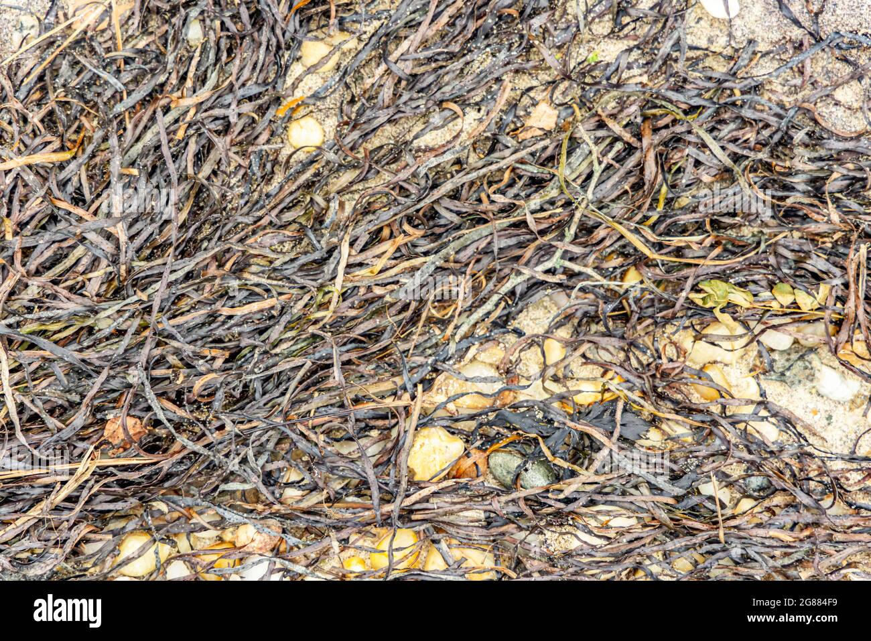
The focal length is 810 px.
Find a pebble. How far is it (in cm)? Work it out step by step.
Pixel: (527, 473)
Edges: (488, 463), (556, 479)
Apparent size = √((556 − 488)² + (479 − 463)²) = 70 px
Real size ≈ 4.1 cm
Depth = focal length × real size ÷ apparent size = 810 × 4.1 ÷ 70 = 47.4 cm
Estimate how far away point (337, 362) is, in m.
0.459
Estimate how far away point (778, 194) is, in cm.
47.8
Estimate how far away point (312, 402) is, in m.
0.467
